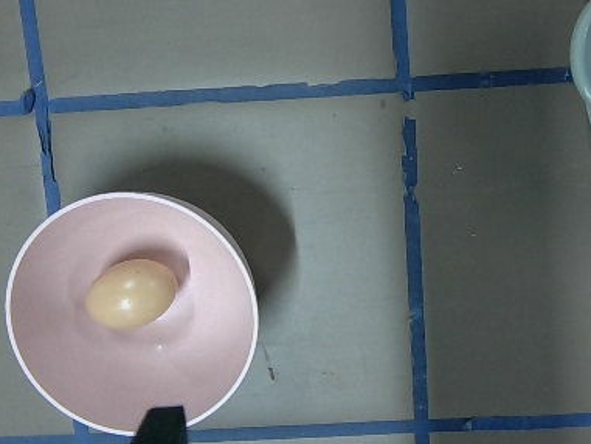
Q: Before I do anything, I need to know how wide the egg is. In cm, please. No need to be exact. Number only.
A: 6
Q: Give me the range from the camera to the egg. In cm, please. No need to be exact. Number only.
A: 45
